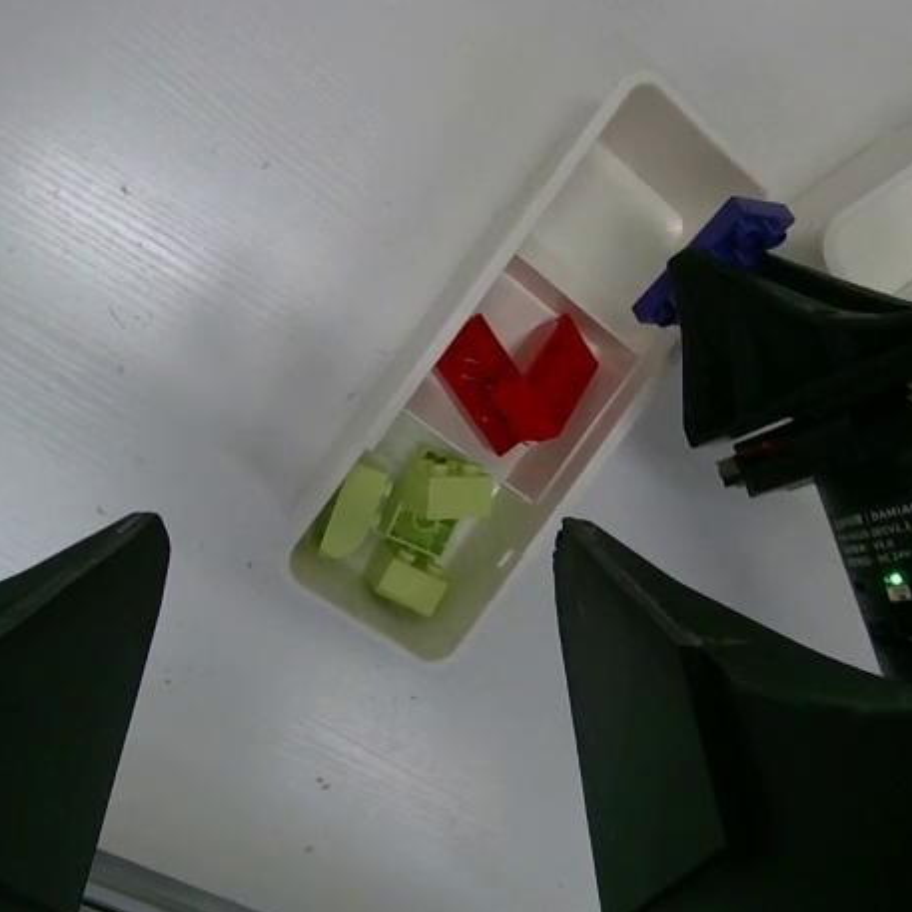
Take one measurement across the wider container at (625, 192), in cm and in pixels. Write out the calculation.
Actual size: about 26.4 cm
Edges: (362, 619), (692, 112)
Apparent size = sqrt((692 - 362)^2 + (619 - 112)^2) = 605 px
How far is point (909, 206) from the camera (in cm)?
42.2
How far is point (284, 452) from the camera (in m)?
0.387
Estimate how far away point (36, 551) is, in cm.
37.3
